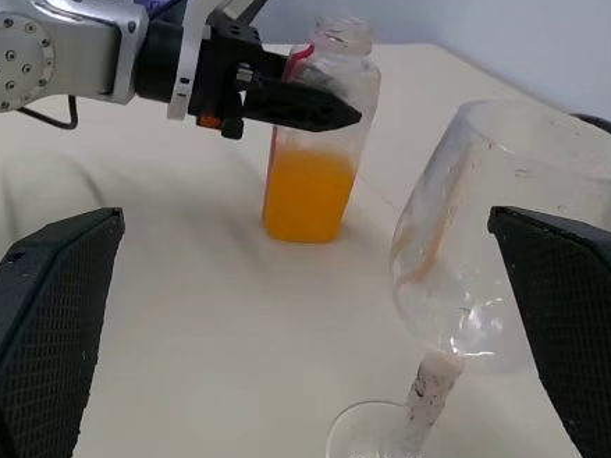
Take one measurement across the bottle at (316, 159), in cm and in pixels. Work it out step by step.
Physical span ≈ 15.0 cm
Edge pixels: (301, 241), (344, 18)
Span in the image = √((344 - 301)² + (241 - 18)²) = 227 px
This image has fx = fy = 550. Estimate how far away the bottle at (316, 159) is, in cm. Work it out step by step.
Depth = focal length · physical span / span in the image = 550 · 15.0 / 227 = 36.3 cm
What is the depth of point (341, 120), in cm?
33.4
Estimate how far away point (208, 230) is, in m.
0.38
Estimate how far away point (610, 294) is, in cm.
7.1
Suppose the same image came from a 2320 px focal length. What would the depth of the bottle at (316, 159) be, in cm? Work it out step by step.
Depth = focal length · physical span / span in the image = 2320 · 15.0 / 227 = 153.3 cm
